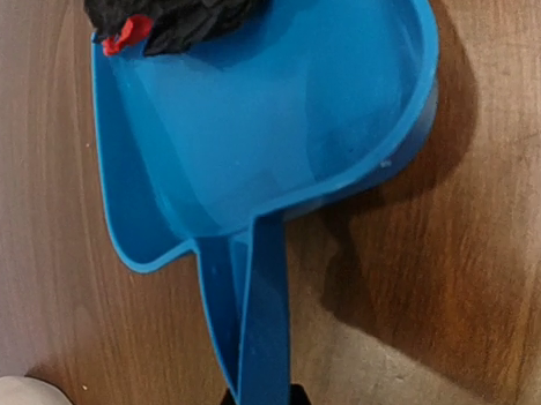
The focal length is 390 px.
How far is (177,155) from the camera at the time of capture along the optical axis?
136mm

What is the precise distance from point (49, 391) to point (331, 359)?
0.263 meters

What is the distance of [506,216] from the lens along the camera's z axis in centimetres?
8.6

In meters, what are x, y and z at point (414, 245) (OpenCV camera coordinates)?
(0.039, 0.012, 0.100)

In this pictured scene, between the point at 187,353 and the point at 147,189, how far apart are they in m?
0.075

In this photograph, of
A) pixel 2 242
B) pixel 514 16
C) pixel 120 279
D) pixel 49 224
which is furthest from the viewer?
pixel 2 242

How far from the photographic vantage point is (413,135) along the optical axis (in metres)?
0.069

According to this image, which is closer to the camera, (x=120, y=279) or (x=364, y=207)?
(x=364, y=207)

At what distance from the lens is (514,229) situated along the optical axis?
0.278ft

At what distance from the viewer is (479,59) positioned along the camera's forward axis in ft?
0.273

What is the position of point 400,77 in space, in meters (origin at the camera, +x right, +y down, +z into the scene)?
(0.033, -0.031, 0.090)

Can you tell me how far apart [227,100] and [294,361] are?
92mm

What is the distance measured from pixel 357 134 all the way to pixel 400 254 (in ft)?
0.114

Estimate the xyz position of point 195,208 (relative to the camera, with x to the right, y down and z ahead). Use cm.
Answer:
(-2.5, 0.2, 13.1)

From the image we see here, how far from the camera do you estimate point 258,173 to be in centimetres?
11.8

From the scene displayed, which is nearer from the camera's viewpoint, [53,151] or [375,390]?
[375,390]

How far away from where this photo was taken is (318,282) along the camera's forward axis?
0.119 metres

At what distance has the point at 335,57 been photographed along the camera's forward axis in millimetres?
99

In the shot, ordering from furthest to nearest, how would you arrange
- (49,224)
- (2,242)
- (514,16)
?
(2,242) > (49,224) > (514,16)

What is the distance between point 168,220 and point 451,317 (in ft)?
0.318

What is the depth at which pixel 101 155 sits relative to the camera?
129 mm

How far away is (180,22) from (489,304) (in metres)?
0.117
